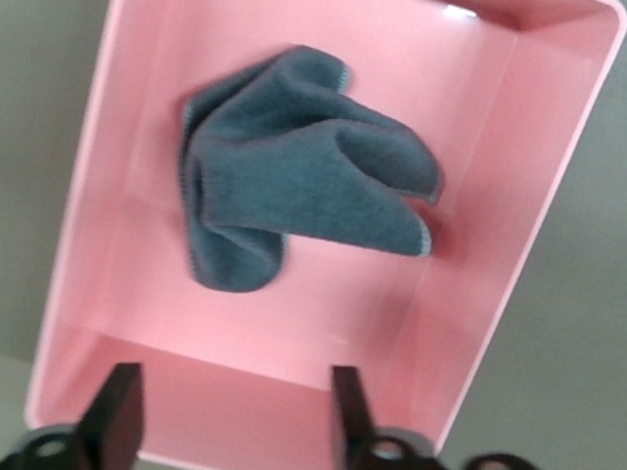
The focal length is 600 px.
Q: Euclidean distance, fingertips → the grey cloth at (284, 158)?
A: about 19.3 cm
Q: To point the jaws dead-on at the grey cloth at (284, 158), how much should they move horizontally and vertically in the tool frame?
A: right: 1.5 cm; up: 5.1 cm
